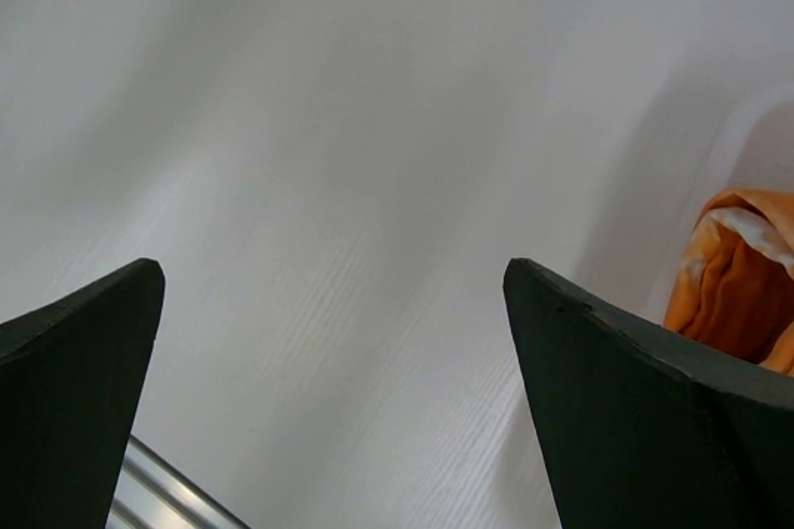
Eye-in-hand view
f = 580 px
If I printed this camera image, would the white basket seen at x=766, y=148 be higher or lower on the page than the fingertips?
In the camera image, the white basket seen at x=766, y=148 appears higher than the fingertips.
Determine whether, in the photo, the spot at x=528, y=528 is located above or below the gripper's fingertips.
In the photo, the spot at x=528, y=528 is below the gripper's fingertips.
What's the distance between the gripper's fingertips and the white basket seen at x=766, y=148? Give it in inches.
Distance is 11.5 in.
